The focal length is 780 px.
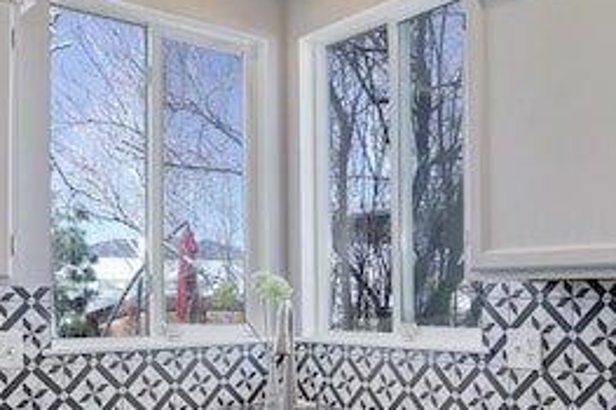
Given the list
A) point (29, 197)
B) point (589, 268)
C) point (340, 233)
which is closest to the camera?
point (589, 268)

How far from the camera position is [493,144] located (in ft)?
6.45

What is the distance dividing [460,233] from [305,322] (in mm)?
785

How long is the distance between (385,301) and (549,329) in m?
0.75

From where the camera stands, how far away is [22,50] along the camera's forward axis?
254cm

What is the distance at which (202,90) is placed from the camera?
307 cm

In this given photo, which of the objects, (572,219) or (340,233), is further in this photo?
(340,233)

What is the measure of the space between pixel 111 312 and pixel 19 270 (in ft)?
1.24

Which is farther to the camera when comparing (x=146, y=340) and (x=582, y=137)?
(x=146, y=340)

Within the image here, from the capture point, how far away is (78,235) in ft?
8.75

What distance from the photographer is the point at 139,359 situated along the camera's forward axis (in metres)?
2.65

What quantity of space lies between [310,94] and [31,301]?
1332mm

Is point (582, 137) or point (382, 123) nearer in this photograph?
point (582, 137)

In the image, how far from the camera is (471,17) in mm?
2034

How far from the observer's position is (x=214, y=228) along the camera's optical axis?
9.87 feet

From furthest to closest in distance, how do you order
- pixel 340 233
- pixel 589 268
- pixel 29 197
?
pixel 340 233, pixel 29 197, pixel 589 268

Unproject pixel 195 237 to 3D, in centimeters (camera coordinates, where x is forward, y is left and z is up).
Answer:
(296, 42, -13)

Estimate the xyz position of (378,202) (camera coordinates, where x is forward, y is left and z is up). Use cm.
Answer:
(286, -26, 0)

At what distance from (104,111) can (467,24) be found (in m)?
1.35

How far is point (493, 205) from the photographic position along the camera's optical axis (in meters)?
1.96

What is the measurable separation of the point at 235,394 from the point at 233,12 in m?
1.45

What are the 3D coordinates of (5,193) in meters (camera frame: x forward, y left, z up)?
(2.14, 0.81, 0.03)

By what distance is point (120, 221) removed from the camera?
2.78m
